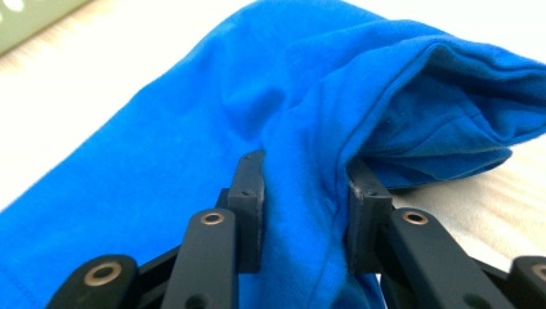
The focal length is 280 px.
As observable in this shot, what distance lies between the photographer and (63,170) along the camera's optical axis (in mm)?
105

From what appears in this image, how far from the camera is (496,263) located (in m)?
0.099

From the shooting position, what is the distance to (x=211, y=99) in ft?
0.435

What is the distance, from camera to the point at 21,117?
0.156 meters

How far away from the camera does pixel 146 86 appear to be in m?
0.136

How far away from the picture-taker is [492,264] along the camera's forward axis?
99 mm

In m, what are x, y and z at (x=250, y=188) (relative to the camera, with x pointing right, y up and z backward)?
(-0.006, -0.009, -0.076)

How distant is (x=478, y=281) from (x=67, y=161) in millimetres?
132

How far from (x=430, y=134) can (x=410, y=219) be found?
0.031m

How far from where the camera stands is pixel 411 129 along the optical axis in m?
0.087

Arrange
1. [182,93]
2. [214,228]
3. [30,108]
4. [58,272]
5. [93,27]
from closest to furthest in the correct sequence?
[214,228], [58,272], [182,93], [30,108], [93,27]

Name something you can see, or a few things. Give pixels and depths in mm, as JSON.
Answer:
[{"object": "blue cloth", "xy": [303, 193], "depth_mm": 80}]

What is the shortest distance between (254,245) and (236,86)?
3.10 inches

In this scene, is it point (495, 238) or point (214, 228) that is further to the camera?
point (495, 238)

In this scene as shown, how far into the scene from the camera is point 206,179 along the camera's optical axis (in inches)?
4.14

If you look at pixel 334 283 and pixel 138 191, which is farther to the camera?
pixel 138 191

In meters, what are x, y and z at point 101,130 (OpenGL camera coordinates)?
(-0.074, 0.010, -0.121)

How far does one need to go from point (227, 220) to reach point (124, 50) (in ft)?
0.533
